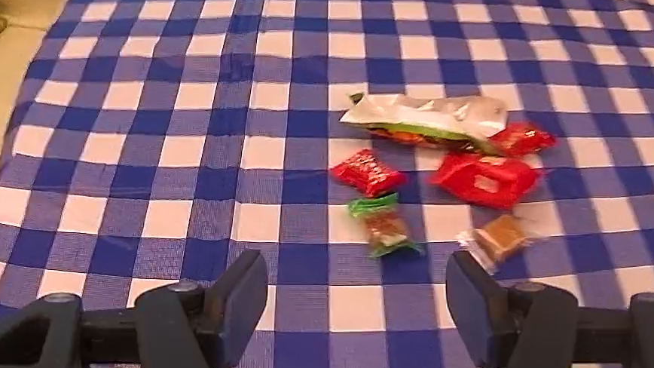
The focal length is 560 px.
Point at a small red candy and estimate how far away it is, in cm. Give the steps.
Position in the image: (359, 170)
Opposite edges: (347, 159), (390, 191)
Span in pixels = sqrt((390 - 347)^2 + (191 - 159)^2) = 54 px
True span ≈ 3.3 cm
Distance = focal length * true span / span in pixels = 560 * 3.3 / 54 = 34.2 cm
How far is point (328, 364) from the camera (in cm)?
25.9
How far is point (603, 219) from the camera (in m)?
0.328
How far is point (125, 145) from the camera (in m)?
0.354
